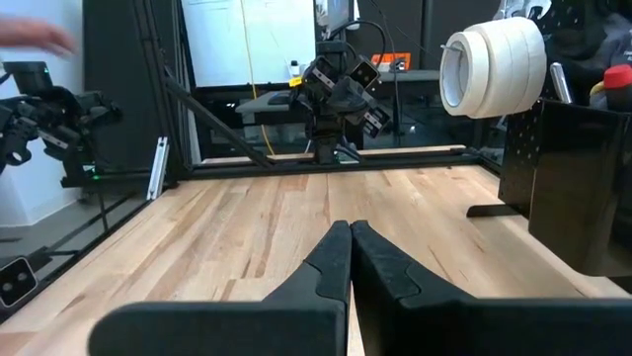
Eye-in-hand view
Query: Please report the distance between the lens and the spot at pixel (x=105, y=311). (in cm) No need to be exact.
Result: 35cm from the camera.
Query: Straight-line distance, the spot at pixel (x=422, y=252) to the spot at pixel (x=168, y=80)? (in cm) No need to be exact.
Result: 61cm
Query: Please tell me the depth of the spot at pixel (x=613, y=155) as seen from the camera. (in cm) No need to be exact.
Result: The depth is 21cm.
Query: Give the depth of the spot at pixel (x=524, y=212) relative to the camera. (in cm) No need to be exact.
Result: 47cm or so.
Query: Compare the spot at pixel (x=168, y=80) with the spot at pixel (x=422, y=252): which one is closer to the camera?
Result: The spot at pixel (x=422, y=252) is the nearer one.
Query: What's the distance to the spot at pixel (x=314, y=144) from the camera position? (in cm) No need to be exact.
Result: 76cm from the camera.
